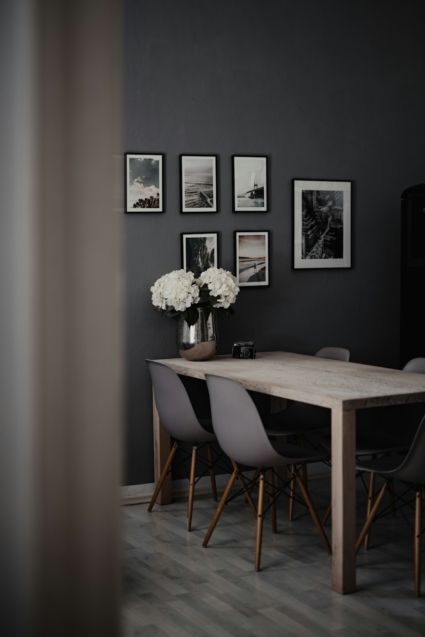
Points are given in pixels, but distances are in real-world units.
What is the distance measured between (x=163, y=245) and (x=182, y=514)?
162 cm

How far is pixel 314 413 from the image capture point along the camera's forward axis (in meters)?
3.98

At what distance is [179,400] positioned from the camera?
365 cm

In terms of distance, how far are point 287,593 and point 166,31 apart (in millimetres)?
3283

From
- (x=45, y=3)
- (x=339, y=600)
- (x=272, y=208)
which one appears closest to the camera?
(x=45, y=3)

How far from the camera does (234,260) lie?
4465 millimetres

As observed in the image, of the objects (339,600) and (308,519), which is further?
(308,519)

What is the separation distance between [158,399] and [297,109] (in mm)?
2190

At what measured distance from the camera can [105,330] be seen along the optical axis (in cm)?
56

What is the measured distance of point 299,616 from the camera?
2.60 metres

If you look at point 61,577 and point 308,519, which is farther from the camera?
point 308,519

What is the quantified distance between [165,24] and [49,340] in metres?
4.12

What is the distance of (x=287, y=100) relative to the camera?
4.58 m

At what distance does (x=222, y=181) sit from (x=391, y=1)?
6.15 feet

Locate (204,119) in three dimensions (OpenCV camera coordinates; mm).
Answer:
(-49, -1266, 4355)

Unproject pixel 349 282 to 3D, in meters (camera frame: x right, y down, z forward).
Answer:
(0.97, -0.26, 4.85)

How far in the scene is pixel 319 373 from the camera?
11.7ft

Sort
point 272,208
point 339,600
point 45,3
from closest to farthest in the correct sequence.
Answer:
point 45,3, point 339,600, point 272,208

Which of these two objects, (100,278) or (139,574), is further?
(139,574)

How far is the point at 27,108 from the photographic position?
0.54 meters

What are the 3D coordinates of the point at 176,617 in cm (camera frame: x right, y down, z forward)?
(-14, 114, 262)

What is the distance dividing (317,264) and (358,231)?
417 millimetres

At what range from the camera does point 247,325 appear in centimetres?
454
